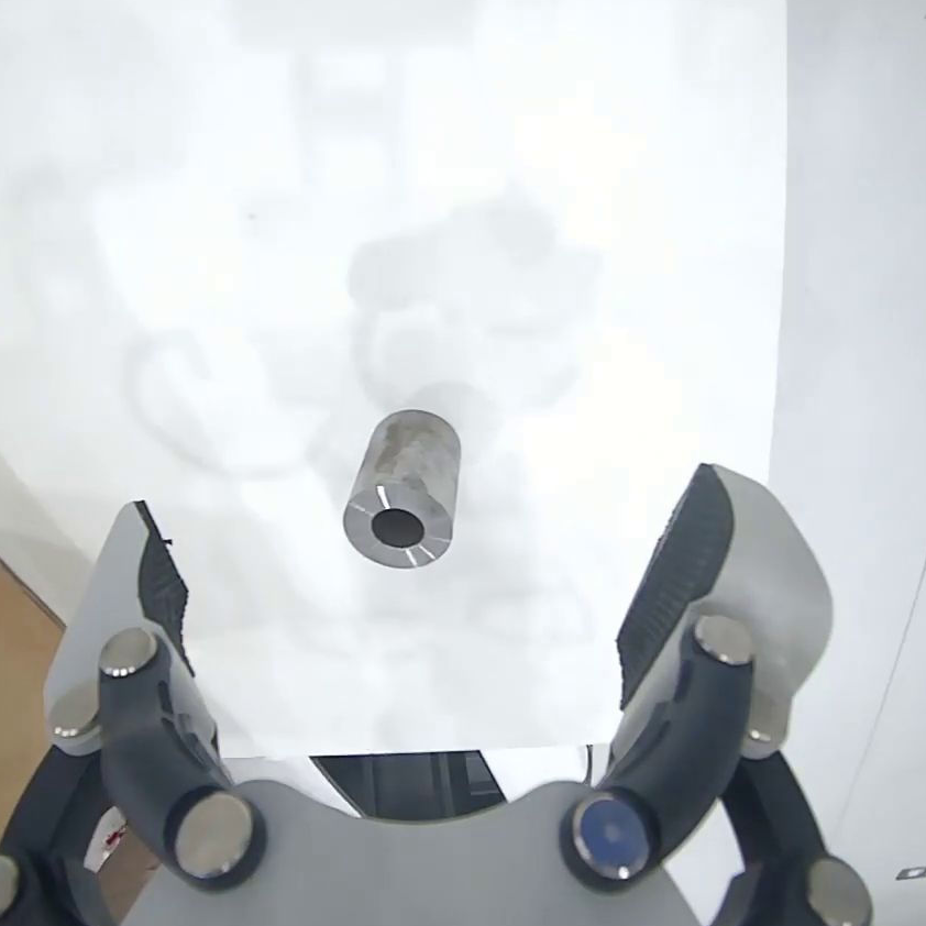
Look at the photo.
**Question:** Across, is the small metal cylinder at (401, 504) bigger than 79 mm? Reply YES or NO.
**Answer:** NO.

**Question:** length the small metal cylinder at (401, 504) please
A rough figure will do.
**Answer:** It's 57 mm long.

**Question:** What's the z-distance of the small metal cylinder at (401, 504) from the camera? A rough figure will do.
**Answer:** 173 mm, roughly.

